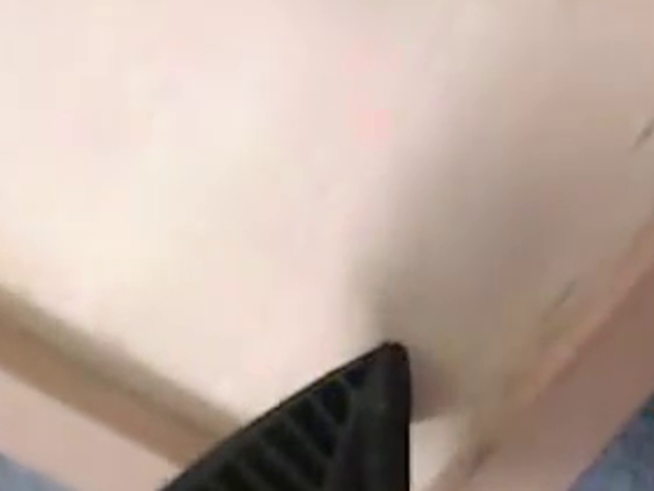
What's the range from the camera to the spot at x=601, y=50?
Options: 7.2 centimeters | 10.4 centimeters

10.4 centimeters

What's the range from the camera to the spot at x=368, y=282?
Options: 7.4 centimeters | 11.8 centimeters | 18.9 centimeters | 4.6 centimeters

11.8 centimeters

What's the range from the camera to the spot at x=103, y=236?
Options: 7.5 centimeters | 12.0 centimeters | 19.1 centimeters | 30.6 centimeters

12.0 centimeters

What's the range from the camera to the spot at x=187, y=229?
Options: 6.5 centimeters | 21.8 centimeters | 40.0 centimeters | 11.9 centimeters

11.9 centimeters

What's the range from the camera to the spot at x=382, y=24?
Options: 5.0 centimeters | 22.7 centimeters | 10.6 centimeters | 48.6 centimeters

10.6 centimeters

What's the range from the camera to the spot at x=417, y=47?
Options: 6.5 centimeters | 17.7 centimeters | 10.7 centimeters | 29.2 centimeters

10.7 centimeters

